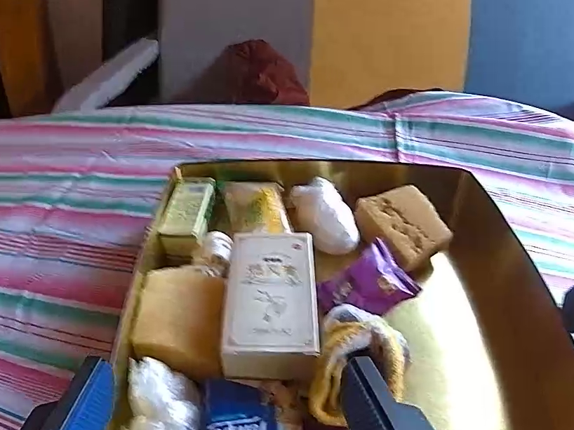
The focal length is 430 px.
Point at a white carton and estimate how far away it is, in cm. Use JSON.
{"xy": [271, 298], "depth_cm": 24.8}
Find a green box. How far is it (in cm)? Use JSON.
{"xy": [189, 214], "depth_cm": 34.3}
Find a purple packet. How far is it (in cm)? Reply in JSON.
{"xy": [370, 280], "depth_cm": 26.9}
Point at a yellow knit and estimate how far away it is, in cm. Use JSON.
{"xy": [359, 340], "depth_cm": 21.0}
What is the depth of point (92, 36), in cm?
125.4
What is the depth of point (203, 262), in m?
0.314
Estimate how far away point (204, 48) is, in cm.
98.4
